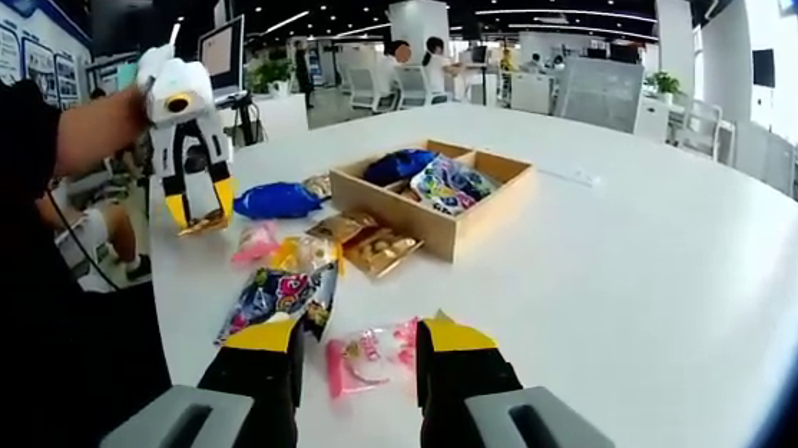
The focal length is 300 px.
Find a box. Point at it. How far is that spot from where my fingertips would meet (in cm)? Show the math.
Where the fingertips would meet: at (385, 307), depth ≈ 12.8 cm
Box: at (449, 235), depth ≈ 26.2 cm
Forward = object depth − fingertip depth = 26.2 − 12.8 = 13.4 cm
Right of the fingertips ≈ 6.9 cm
Down from the fingertips ≈ -0.9 cm
Total distance = √(forward² + right² + down²) = √(13.4² + 6.9² + (-0.9)²) = 15.1 cm
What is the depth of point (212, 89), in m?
0.91
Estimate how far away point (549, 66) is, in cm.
459.0
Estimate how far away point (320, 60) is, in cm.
517.9
